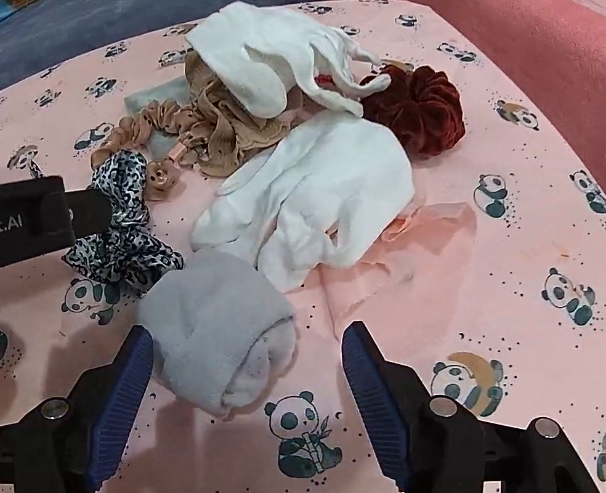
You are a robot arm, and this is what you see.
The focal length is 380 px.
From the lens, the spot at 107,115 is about 0.249 m away.
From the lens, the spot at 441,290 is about 0.166 m away.
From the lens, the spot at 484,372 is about 0.144 m away.
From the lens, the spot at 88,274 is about 0.174 m away.
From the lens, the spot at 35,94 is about 0.292 m away.
